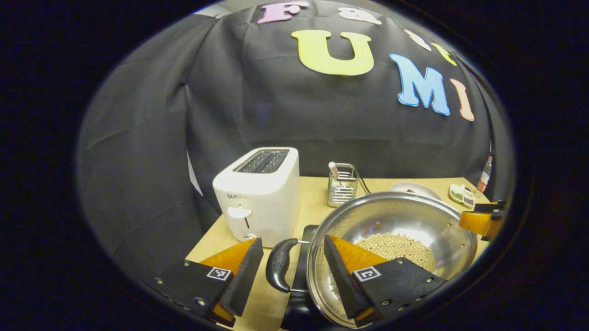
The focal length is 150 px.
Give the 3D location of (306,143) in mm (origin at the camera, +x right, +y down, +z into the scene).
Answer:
(46, -110, 559)

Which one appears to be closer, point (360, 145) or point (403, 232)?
point (403, 232)

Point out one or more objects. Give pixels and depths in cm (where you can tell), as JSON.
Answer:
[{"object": "black induction cooktop", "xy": [302, 257], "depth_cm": 19.8}, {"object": "white toaster", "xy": [260, 198], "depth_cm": 19.8}, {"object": "wire utensil rack", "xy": [341, 184]}, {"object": "steel pot", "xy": [395, 216], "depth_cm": 21.1}]

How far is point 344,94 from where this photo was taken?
46.2 centimetres

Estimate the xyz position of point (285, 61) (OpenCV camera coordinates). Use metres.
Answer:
(-0.036, -0.472, 0.427)

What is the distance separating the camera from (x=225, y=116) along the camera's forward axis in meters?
0.531

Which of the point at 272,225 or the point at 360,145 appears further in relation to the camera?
the point at 360,145

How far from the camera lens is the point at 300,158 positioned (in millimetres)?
589

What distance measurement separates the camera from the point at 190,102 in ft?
1.556

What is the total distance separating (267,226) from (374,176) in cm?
55.0

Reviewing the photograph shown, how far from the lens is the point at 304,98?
0.484 metres

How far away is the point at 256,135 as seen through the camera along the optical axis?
0.562 m

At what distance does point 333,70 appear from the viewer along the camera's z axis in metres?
0.422

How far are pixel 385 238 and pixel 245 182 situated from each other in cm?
26.0

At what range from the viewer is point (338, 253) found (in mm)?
101

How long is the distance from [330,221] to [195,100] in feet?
2.370

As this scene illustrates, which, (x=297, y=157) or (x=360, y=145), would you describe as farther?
(x=360, y=145)

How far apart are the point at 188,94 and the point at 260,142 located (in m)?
0.456
